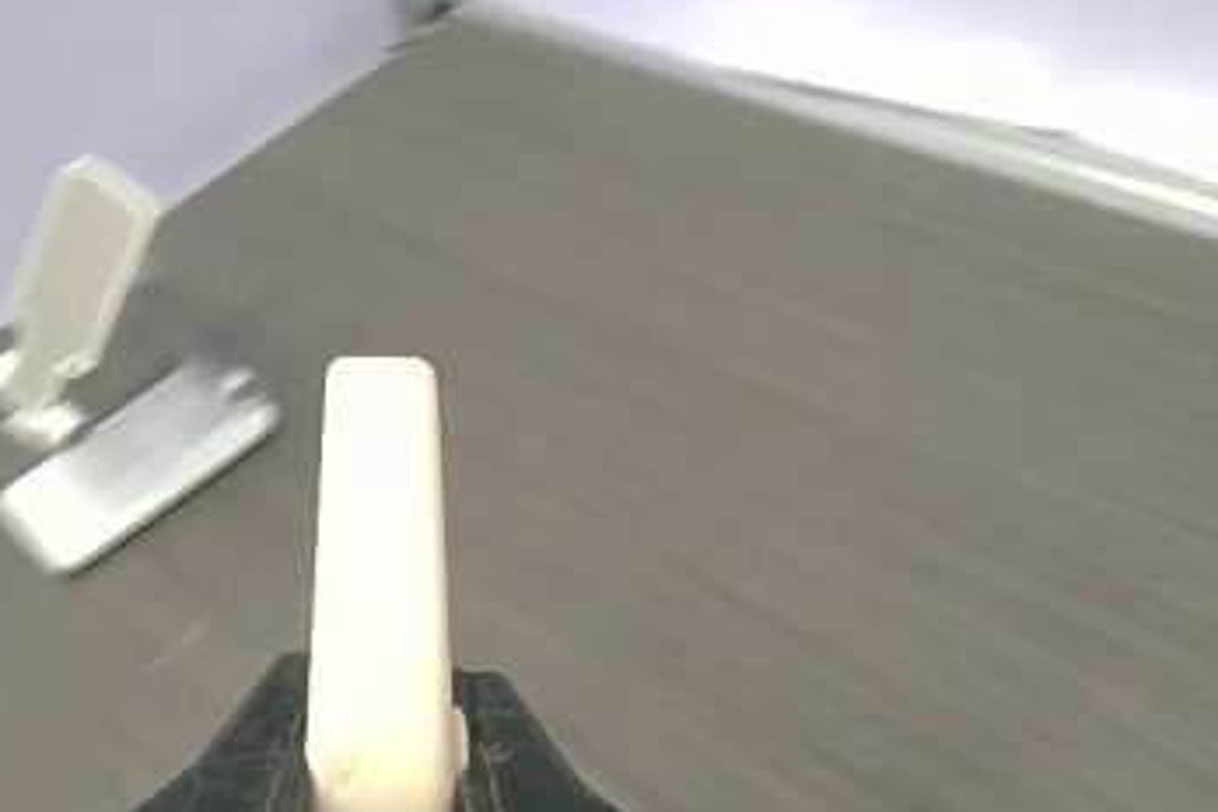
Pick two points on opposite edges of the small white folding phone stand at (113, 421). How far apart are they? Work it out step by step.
Physical span ≈ 10.9 cm
Edge pixels: (21, 263), (164, 508)
Span in pixels = √((164 − 21)² + (508 − 263)²) = 284 px
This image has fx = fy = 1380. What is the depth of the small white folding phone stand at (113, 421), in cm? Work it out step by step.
Depth = focal length × physical span / span in pixels = 1380 × 10.9 / 284 = 53.0 cm
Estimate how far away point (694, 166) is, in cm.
62.0
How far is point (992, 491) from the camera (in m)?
0.457
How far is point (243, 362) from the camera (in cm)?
60.4
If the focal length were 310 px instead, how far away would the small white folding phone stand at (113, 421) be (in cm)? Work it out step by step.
Depth = focal length × physical span / span in pixels = 310 × 10.9 / 284 = 11.9 cm
